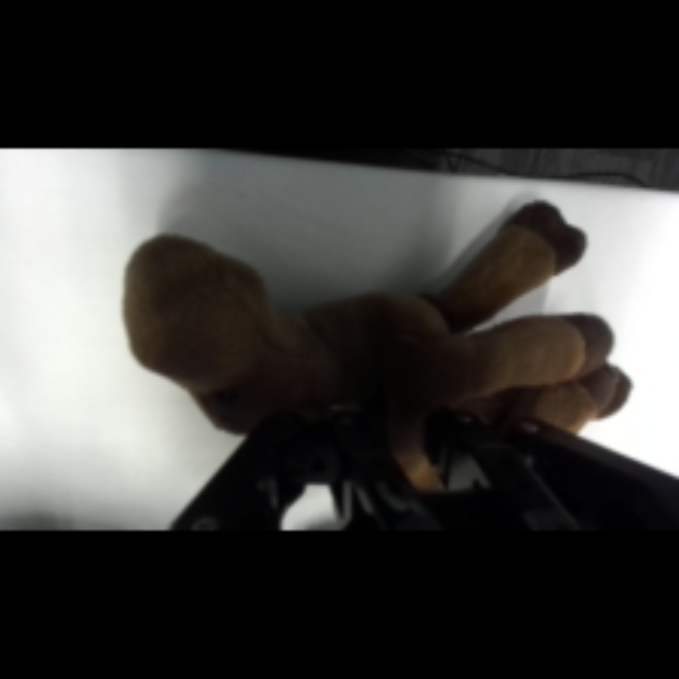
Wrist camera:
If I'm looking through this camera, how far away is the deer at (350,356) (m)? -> 0.133 m.
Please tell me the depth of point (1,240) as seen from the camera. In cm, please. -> 13.4 cm.
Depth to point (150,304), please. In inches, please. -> 3.8 in.
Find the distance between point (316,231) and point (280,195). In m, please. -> 0.020 m.
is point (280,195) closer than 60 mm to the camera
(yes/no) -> No.
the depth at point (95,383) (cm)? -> 15.4 cm.
